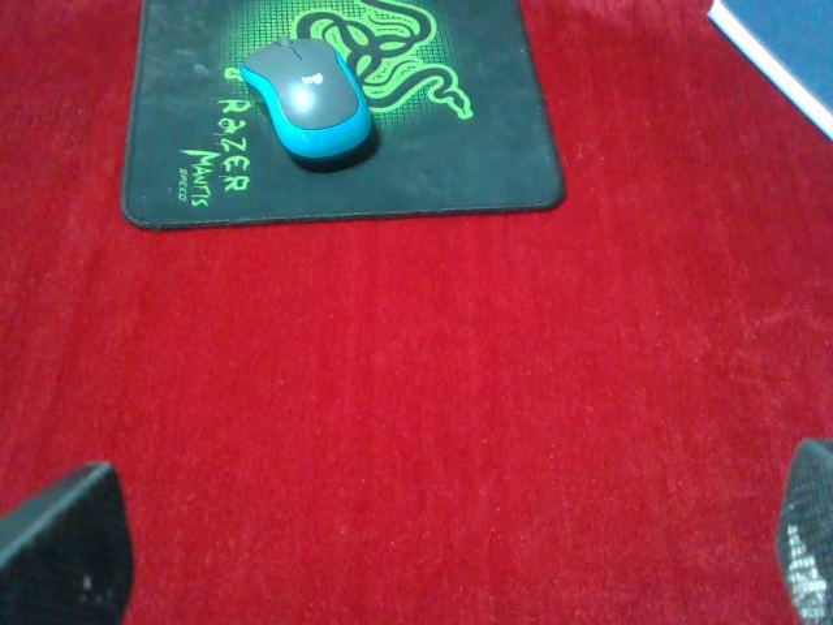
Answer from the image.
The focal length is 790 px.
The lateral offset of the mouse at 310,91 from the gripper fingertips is 6.3 cm to the left.
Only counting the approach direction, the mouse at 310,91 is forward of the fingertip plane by 34.3 cm.
